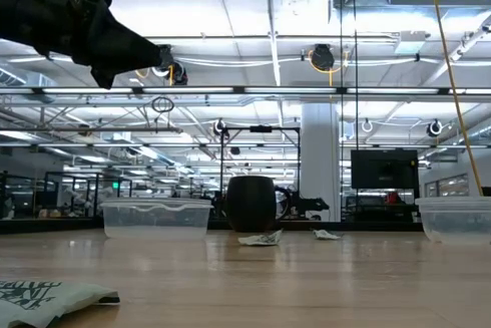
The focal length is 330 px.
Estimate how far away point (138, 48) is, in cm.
40.1
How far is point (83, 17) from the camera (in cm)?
36.5
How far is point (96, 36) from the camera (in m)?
0.378
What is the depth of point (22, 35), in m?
0.383
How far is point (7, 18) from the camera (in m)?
0.370
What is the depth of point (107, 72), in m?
0.435
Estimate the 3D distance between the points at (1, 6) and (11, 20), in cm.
1.6
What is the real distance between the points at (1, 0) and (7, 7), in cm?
1.0
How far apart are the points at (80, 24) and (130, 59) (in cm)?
6.8
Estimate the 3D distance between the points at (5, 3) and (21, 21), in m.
0.023
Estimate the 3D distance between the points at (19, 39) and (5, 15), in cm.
2.8
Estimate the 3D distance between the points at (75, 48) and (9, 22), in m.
0.067
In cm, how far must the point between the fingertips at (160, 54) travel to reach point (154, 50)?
1.7
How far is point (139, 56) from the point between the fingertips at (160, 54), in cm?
3.1
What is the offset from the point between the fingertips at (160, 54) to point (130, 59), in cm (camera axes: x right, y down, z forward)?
-4.1, 0.5, 0.5
